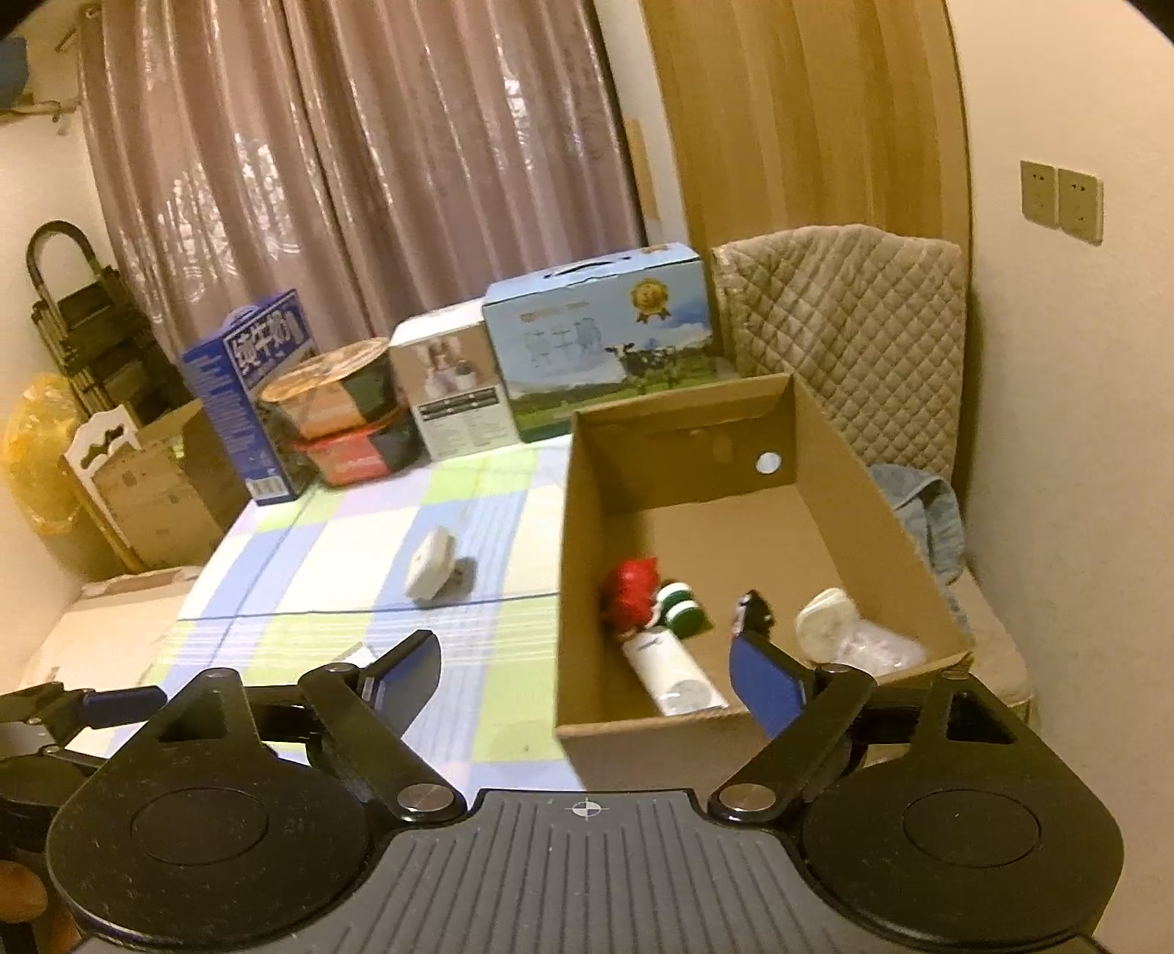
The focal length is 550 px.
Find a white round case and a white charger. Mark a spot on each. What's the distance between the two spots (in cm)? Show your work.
White round case: at (826, 624), depth: about 36.1 cm
White charger: at (431, 566), depth: about 50.0 cm
Offset across the image: about 31.8 cm
Depth offset = 50.0 - 36.1 = 13.9 cm
Straight-line distance = sqrt(offset across the image^2 + depth offset^2) = sqrt(31.8^2 + 13.9^2) = 34.7 cm
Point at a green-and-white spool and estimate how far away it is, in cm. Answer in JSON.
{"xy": [681, 606], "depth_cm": 42.1}
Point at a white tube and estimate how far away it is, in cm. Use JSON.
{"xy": [672, 672], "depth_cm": 38.8}
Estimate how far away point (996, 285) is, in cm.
64.7
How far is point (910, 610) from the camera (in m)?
0.286
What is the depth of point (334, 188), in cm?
128.1
